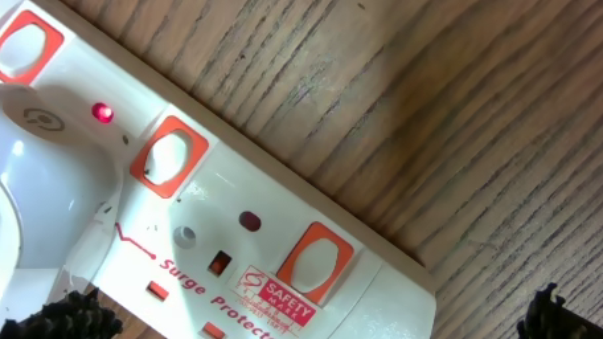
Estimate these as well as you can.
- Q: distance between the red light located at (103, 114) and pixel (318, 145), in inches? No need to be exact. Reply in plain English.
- That's roughly 3 inches.
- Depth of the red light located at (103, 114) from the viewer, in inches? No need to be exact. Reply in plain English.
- It's roughly 5 inches from the lens.
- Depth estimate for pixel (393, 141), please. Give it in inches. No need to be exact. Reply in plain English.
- Close to 5 inches.
